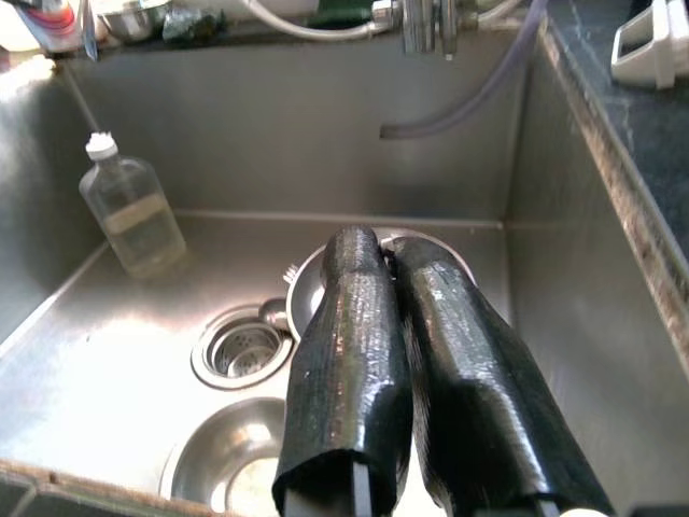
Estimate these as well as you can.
Input: what is distance of pixel (54,441) to the camera
Output: Its depth is about 0.395m.
Input: what is distance of pixel (451,292) to the camera
Output: Its depth is about 0.068m.
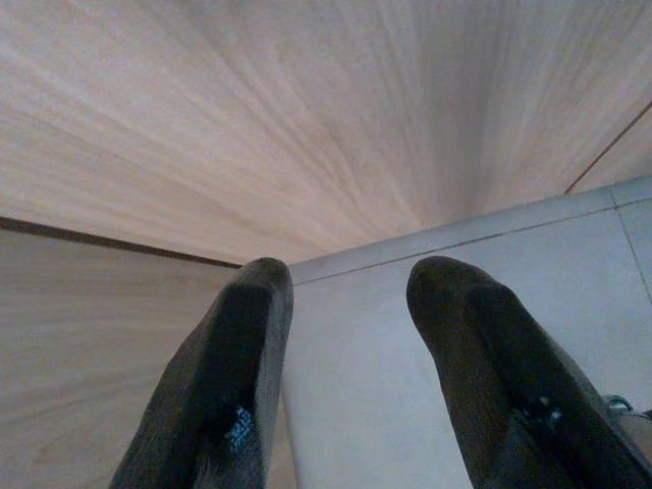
Input: what is distance of pixel (129,174) to the camera
Output: Its depth is about 0.290m.
Input: what is distance of pixel (106,382) to the camera
Output: Its depth is about 0.405m.
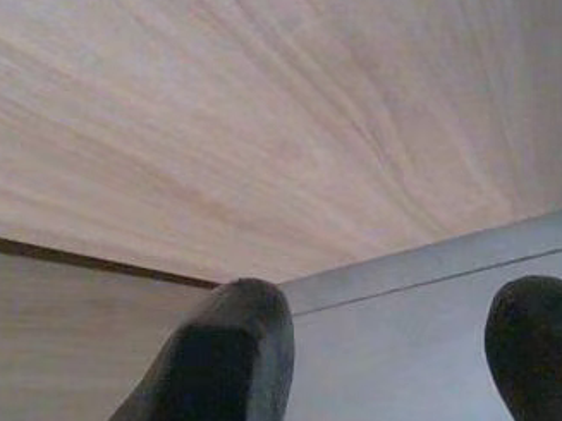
Input: what is distance of pixel (2,263) to the camera
Output: Its depth is about 0.460m.
Input: what is distance of pixel (519,299) to the camera
Output: Its depth is about 0.089m.
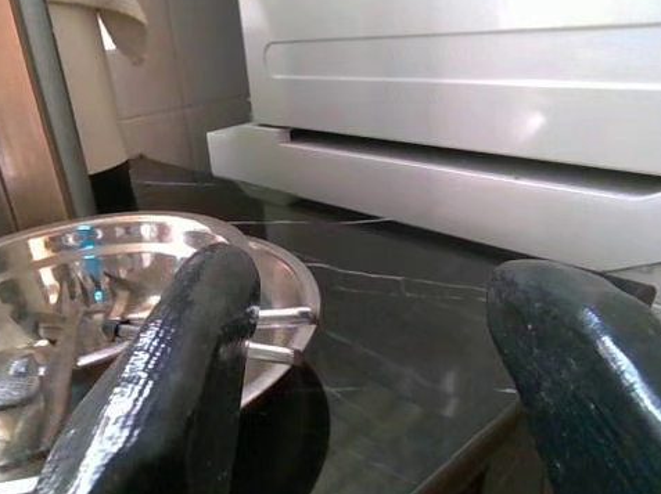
Input: what is distance of pixel (93,206) to the camera
Output: Its depth is about 0.392m.
Input: what is distance of pixel (649,194) to the camera
Output: Its depth is about 0.315m.
